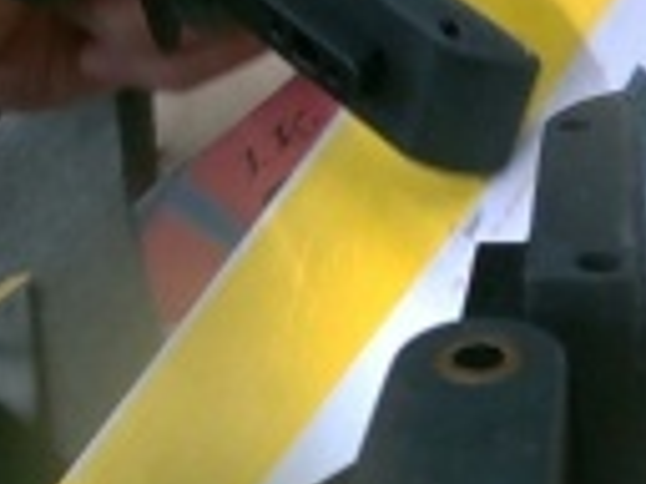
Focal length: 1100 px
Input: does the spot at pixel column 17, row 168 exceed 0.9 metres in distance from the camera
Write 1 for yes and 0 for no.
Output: 1
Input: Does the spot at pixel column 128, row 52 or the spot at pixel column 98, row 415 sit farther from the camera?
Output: The spot at pixel column 98, row 415
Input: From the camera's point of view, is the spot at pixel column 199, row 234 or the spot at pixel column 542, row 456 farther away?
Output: The spot at pixel column 199, row 234
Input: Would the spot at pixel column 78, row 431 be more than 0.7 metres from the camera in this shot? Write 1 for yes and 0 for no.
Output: 1
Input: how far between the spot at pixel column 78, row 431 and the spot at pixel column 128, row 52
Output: 1.31 metres
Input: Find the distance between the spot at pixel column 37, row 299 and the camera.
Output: 1.72 metres
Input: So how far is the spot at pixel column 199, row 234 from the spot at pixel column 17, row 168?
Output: 1.78 metres
